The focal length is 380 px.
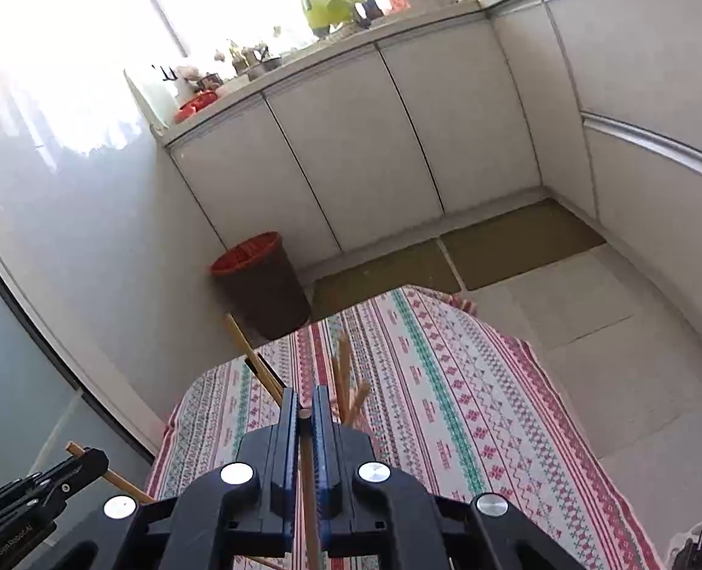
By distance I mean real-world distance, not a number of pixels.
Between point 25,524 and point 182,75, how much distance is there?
1857 mm

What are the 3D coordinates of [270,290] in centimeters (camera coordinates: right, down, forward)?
(-25.1, 1.5, 116.5)

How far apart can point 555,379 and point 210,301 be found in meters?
1.011

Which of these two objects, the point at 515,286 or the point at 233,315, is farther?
the point at 233,315

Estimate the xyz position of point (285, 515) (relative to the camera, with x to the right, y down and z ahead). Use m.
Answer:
(-0.012, 0.047, 0.066)

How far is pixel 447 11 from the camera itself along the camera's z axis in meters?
0.938

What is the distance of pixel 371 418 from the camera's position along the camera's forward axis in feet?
1.573

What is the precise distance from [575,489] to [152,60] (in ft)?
6.004

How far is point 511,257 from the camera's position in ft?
3.623

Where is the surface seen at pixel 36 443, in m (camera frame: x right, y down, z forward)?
(-0.443, 0.223, 0.359)

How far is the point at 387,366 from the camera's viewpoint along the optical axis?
0.552m

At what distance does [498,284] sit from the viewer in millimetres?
1030

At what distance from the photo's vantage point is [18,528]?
0.295 ft

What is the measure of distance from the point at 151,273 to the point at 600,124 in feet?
3.956

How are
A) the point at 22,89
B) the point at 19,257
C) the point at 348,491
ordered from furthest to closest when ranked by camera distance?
the point at 22,89, the point at 19,257, the point at 348,491

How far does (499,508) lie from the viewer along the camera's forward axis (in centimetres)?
6.4

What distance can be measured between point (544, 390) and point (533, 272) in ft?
2.230

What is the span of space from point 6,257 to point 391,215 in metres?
1.164

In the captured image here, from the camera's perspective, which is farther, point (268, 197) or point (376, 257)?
point (376, 257)

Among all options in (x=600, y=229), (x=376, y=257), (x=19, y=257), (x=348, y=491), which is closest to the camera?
(x=348, y=491)

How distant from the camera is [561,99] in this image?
0.822 metres

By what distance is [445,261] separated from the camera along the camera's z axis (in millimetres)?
1240

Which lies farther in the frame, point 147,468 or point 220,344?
point 220,344
